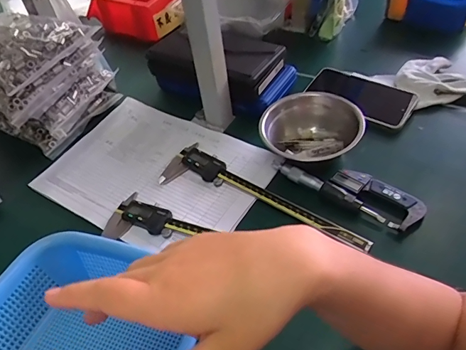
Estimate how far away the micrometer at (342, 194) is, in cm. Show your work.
Endpoints: (281, 162), (419, 223)
Real size ~ 18.5 cm
Size in the image = sqrt((419 - 281)**2 + (223 - 162)**2) = 151 px
Focal length ~ 410 px
Distance = focal length * real size / size in the image = 410 * 18.5 / 151 = 50.2 cm
